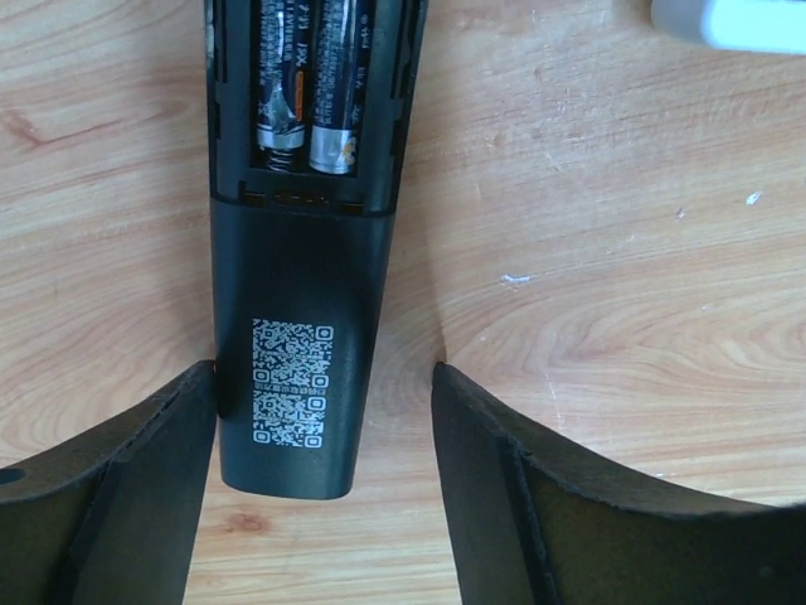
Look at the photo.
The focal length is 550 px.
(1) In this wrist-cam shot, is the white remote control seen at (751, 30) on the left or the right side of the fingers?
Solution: Right
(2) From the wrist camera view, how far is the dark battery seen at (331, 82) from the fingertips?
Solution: 7.8 cm
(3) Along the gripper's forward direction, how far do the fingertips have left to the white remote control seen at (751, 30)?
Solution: 0.6 cm
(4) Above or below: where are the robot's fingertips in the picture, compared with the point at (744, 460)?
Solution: Above
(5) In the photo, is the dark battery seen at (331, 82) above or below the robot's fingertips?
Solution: Above
